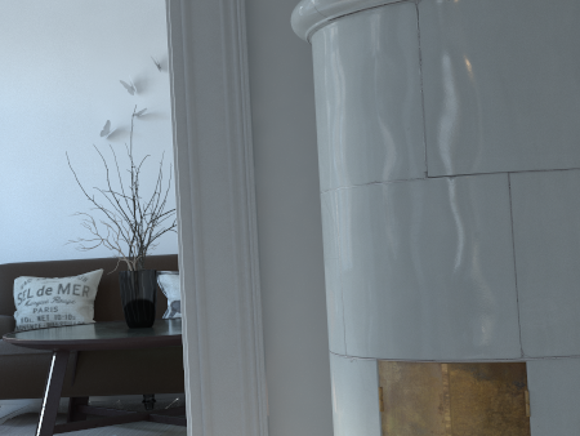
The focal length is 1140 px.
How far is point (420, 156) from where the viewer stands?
2005 mm

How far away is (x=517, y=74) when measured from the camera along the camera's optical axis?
1958mm

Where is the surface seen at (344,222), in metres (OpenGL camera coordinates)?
(0.10, -0.01, -2.15)

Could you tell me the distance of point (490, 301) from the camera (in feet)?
6.42

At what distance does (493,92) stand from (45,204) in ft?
16.6

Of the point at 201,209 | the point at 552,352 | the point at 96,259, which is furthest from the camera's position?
the point at 96,259

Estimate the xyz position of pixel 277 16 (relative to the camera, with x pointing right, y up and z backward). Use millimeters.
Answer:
(-29, 463, -2625)

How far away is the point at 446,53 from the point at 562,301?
1.52 feet

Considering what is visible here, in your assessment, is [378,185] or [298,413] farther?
[298,413]

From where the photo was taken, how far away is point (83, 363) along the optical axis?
5662 mm

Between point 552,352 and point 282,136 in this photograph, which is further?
point 282,136

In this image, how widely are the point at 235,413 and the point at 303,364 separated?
191mm

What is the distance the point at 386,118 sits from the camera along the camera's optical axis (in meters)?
2.05

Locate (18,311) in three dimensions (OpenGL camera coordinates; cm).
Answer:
(-150, -52, -622)

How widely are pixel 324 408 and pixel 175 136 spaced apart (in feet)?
2.32

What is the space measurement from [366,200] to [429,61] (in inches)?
10.8

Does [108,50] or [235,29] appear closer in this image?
[235,29]

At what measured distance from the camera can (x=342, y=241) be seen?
2.16 m

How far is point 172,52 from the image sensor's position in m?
2.59

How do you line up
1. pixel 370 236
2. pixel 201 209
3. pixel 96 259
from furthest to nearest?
pixel 96 259 > pixel 201 209 > pixel 370 236

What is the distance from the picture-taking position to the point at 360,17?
82.1 inches

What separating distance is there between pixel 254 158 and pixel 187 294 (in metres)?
0.35

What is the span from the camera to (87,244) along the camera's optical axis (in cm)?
667
